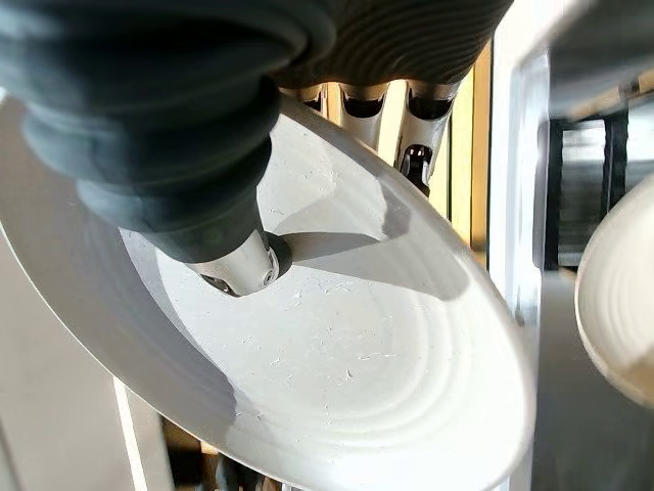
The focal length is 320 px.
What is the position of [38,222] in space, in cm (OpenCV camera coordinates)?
(-13.5, -1.9, 16.0)

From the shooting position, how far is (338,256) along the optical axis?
12.9cm

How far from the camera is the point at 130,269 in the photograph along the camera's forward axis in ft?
0.59

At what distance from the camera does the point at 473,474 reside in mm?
148

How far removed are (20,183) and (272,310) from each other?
0.14 m

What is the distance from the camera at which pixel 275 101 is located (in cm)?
6.8

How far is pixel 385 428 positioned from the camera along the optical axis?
164 millimetres

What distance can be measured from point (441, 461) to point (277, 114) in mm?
166

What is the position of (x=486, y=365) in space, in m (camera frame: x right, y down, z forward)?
(0.065, 0.039, 0.120)

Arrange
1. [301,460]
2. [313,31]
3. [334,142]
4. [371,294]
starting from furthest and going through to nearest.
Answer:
[301,460], [371,294], [334,142], [313,31]

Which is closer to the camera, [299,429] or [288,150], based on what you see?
[288,150]

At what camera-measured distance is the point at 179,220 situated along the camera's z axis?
0.226 ft

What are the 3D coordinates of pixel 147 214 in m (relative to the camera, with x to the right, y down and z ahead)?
(-0.034, -0.010, 0.066)

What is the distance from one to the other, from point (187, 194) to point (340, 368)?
0.12 m

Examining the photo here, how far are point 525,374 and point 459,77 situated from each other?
100mm

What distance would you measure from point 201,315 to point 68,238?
0.250 ft

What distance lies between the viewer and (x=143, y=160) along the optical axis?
55mm

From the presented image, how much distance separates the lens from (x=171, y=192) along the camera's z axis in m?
0.06

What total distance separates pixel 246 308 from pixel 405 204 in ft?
0.35

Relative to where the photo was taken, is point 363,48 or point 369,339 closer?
point 363,48

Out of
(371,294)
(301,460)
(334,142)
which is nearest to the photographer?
(334,142)

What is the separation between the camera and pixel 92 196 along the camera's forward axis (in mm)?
66
